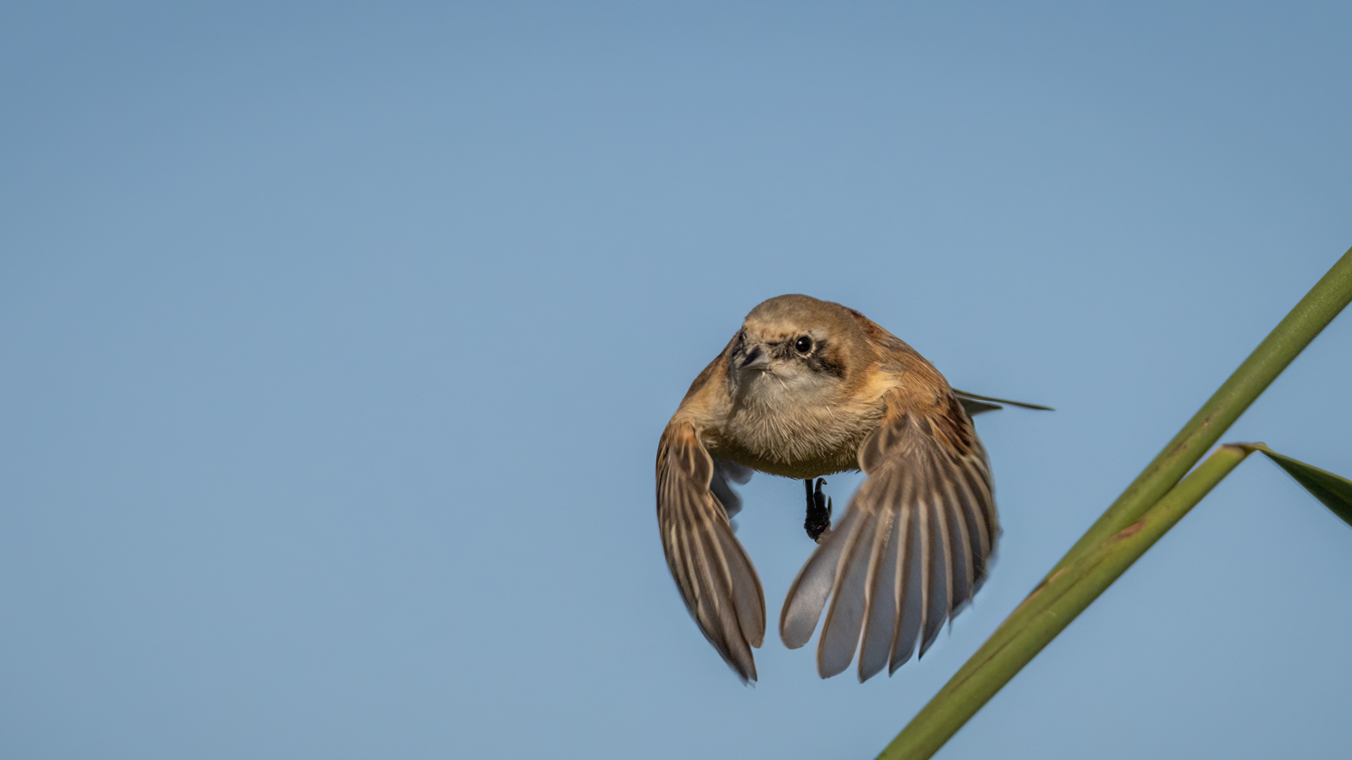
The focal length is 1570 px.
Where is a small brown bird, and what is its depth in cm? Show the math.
Position in the image: (808, 434)
Endpoints: (765, 302), (891, 669)
Size in pixels = √((891 - 765)² + (669 - 302)²) = 388 px
Real size ≈ 5.6 cm
Distance from the camera = focal length · real size / size in pixels = 1570 · 5.6 / 388 = 22.7 cm
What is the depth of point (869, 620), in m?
0.187
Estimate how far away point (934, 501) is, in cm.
21.4
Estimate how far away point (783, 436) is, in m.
0.238
